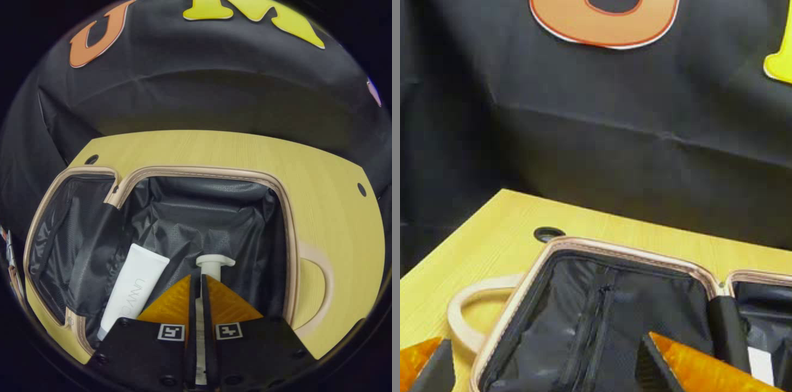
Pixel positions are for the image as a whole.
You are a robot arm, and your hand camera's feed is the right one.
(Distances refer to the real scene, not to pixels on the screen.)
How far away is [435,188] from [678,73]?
19.98 inches

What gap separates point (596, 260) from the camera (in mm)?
464

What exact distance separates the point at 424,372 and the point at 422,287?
0.34 m

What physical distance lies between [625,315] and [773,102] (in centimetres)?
45.3

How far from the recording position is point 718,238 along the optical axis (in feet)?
2.21

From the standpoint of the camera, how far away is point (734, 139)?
0.60 m

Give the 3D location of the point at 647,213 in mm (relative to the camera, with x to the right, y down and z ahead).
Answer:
(93, 37, 676)

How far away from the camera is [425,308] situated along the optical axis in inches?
14.27

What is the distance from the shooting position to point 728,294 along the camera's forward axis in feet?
1.34

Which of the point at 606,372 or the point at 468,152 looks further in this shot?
the point at 468,152

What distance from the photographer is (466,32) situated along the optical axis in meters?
0.56

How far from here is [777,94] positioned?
1.842 ft

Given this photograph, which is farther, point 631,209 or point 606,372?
point 631,209

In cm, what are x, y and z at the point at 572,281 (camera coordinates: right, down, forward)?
(-2.6, 11.2, 42.2)

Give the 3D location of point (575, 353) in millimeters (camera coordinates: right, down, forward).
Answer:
(-15, 162, 315)

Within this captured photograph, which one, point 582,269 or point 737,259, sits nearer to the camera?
point 582,269

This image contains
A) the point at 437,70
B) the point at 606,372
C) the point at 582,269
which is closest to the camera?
the point at 606,372

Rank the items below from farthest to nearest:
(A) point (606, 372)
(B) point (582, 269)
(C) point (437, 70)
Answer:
(C) point (437, 70) > (B) point (582, 269) > (A) point (606, 372)

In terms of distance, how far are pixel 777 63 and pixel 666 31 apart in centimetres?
19.5

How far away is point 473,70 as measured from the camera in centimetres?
59.3

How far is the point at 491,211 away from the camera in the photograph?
615mm

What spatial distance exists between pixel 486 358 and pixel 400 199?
521 mm

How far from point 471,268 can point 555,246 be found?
0.12 m
